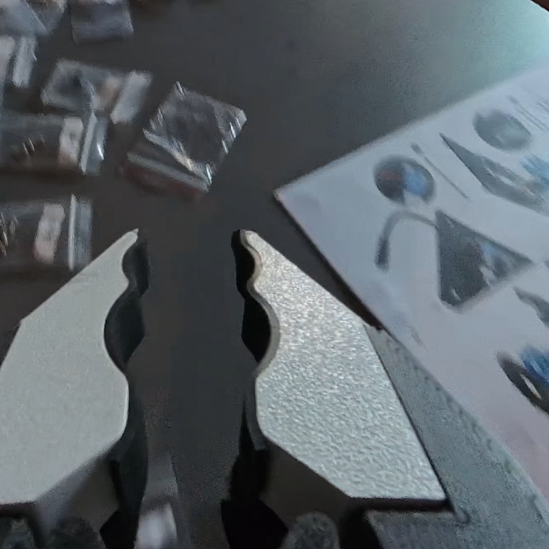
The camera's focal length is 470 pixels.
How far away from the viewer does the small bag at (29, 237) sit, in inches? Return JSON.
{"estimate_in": 8.9}

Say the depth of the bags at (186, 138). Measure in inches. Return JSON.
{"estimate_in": 10.8}

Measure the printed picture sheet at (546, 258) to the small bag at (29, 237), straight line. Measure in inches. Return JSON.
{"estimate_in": 10.7}

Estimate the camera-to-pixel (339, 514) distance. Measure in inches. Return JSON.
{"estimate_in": 2.6}

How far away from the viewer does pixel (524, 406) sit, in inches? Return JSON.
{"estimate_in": 9.0}

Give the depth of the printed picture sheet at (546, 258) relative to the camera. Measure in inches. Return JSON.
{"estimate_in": 10.7}

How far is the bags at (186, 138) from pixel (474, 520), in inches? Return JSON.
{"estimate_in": 9.9}

